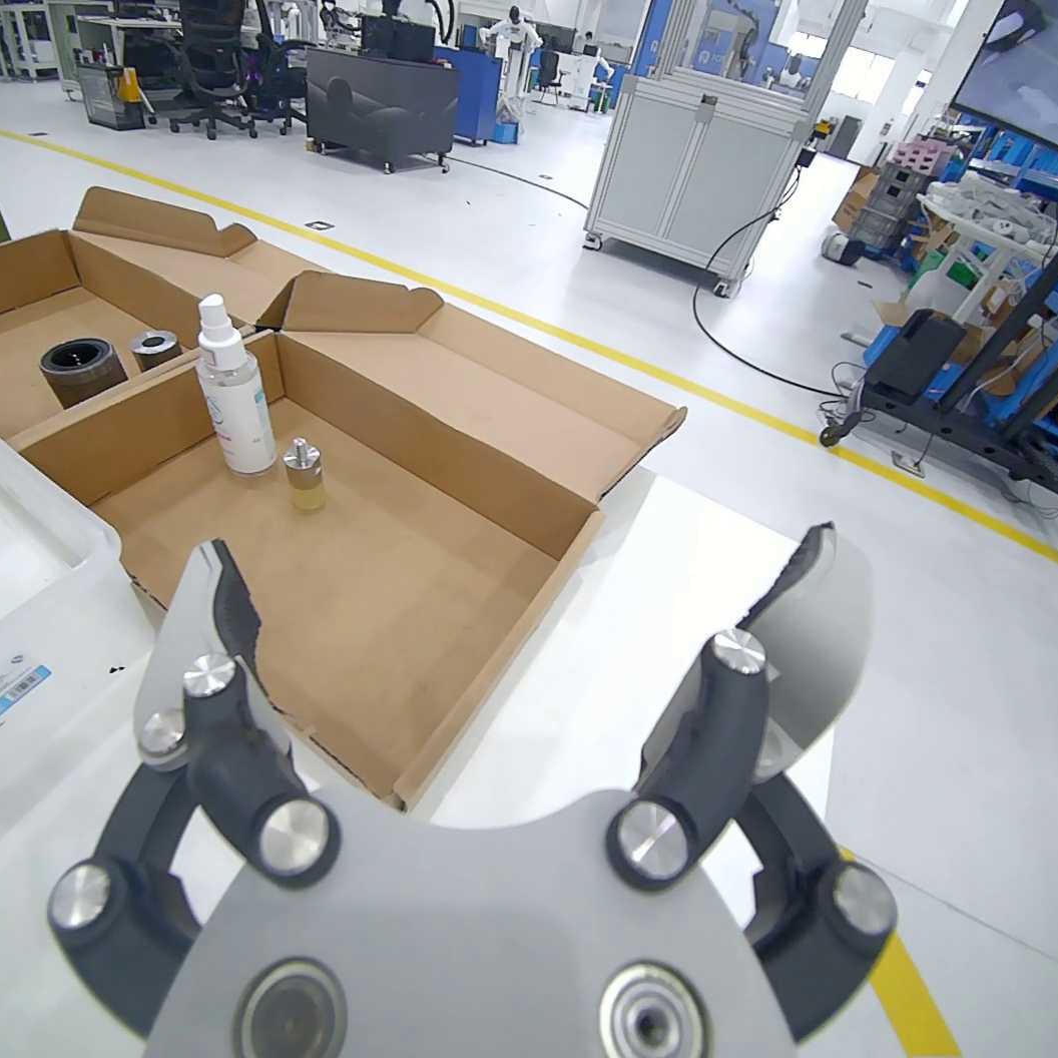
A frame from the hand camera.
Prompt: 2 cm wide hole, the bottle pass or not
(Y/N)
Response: N

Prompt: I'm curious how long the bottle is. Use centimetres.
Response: 13.9 cm

